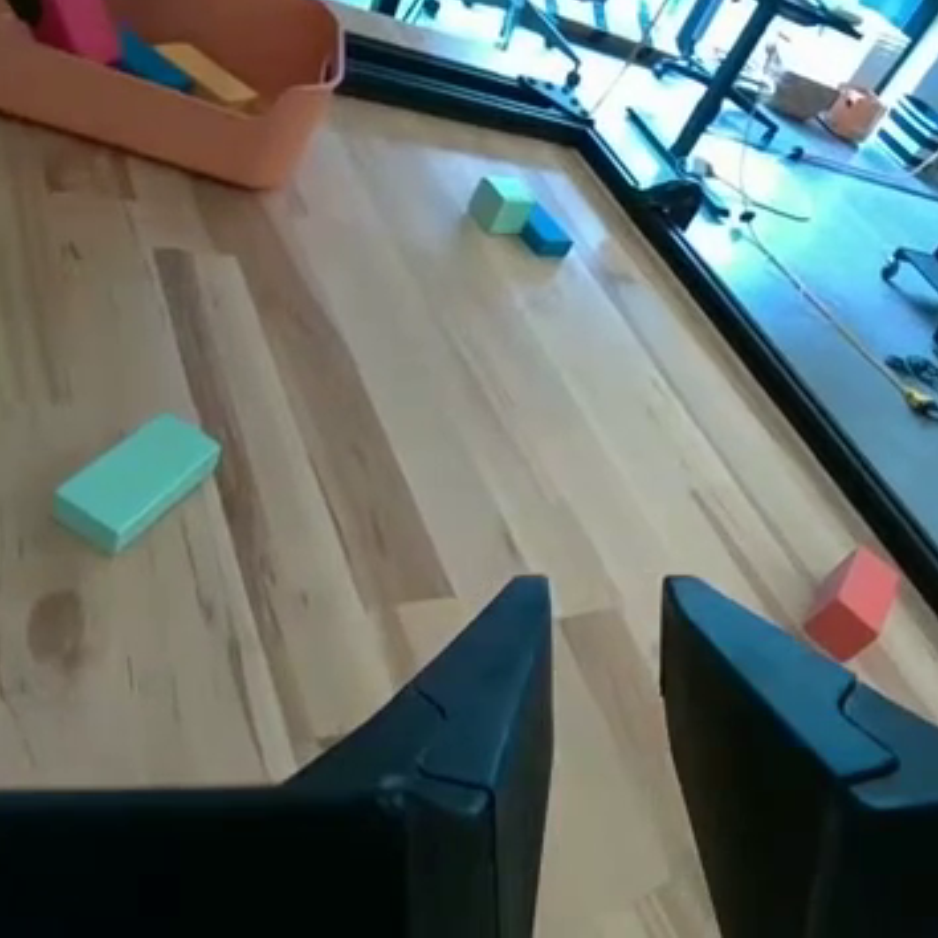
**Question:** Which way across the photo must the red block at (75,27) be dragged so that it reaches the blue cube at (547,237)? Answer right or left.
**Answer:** right

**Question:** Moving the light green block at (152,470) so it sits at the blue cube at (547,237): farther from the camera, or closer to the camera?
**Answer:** farther

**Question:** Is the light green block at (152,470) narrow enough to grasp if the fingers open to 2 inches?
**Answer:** yes

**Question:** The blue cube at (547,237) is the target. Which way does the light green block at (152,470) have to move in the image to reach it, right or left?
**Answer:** right

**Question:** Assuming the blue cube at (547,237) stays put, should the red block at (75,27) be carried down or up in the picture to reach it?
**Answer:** down

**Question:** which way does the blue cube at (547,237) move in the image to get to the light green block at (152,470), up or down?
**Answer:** down

